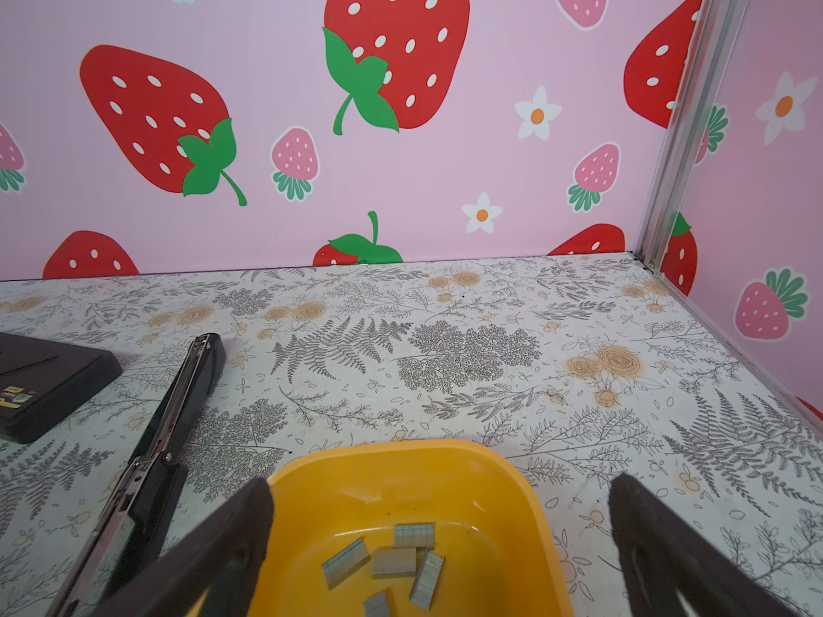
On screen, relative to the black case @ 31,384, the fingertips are lower.
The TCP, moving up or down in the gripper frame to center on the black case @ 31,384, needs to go 12.0 cm down.
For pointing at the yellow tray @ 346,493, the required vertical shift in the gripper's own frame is down.
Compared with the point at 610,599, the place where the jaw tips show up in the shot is higher.
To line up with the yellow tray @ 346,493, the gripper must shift left.
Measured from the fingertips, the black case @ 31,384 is 43.7 cm away.
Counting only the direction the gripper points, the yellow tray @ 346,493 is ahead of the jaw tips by 8.3 cm.
